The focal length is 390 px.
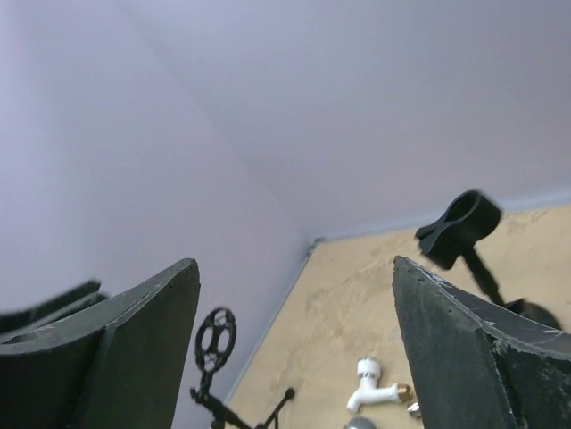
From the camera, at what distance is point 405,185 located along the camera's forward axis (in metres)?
0.838

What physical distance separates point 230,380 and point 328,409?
13.15 inches

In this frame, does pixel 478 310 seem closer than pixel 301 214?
Yes

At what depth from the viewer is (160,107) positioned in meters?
0.907

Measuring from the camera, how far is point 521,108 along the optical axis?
0.609m

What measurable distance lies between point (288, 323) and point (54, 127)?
633 millimetres

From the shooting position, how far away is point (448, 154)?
732mm

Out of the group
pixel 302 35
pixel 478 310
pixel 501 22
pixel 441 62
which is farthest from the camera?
pixel 302 35

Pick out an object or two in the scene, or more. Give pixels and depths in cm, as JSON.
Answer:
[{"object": "white tap", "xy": [370, 385], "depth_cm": 60.4}]

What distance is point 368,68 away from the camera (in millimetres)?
688

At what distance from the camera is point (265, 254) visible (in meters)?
1.043

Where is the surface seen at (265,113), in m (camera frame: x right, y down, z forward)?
(-0.045, -0.228, 0.881)

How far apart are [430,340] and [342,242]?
911 mm

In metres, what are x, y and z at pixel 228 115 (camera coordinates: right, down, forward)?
(-0.137, -0.238, 0.945)

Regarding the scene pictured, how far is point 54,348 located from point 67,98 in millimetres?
856

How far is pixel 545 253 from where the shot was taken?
0.610 m

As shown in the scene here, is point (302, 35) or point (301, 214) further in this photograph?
point (301, 214)

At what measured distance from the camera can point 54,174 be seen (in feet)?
2.432
